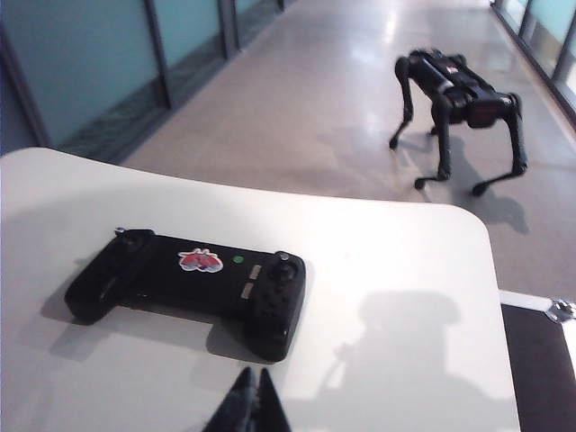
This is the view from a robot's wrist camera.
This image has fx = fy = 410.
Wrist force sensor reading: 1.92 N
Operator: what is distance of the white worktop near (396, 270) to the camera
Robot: 0.45 m
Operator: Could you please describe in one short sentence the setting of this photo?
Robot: It is an indoor hallway with a smooth floor and glass panels along the sides.
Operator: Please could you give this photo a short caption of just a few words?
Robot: Handheld controller and four-legged robot
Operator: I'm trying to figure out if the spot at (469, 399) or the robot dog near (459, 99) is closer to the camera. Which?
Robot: the spot at (469, 399)
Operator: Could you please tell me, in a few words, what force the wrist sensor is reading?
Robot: 1.92 N
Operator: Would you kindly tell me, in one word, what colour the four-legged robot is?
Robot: Black
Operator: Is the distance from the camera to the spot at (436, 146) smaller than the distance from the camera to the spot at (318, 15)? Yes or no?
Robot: yes
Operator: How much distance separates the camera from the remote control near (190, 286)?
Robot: 0.40 m
